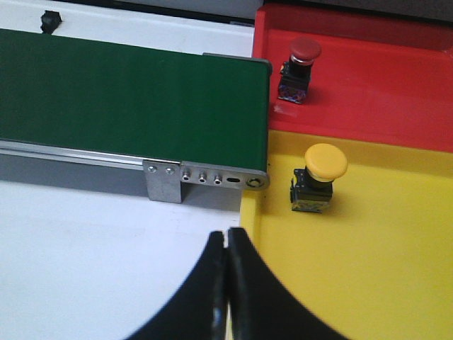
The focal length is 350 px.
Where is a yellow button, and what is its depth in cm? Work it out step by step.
Position in the image: (326, 161)
Endpoints: (308, 170), (343, 152)
Size in the image = √((343 − 308)² + (170 − 152)²) = 39 px
Physical size ≈ 3.7 cm
Distance from the camera = focal length × physical size / size in the image = 350 × 3.7 / 39 = 33.2 cm
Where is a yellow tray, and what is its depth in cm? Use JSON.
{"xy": [367, 262], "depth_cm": 33.5}
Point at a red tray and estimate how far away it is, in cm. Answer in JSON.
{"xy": [381, 85], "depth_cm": 48.9}
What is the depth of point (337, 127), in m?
0.436
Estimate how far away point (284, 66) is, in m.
0.433
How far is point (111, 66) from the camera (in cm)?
37.0
